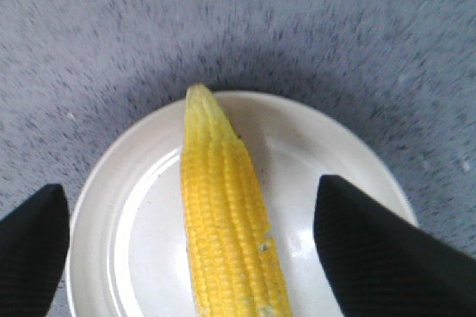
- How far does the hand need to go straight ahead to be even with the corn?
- 5.8 centimetres
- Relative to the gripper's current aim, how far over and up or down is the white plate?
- left: 3.5 centimetres / down: 11.5 centimetres
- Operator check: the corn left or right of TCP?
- right
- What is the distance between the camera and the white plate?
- 26.0 centimetres
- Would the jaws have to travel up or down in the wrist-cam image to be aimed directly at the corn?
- down
